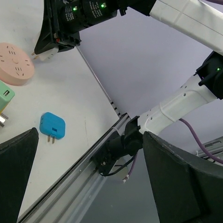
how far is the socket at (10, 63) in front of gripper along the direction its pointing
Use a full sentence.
The fingertips would draw level with the socket at (10, 63) after a forward move of 26.3 centimetres.
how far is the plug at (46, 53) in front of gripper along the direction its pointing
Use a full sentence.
The fingertips would draw level with the plug at (46, 53) after a forward move of 29.5 centimetres.
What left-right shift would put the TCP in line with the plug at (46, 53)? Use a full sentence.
With respect to the gripper tips, the lateral displacement of the plug at (46, 53) is 11.8 centimetres to the left.
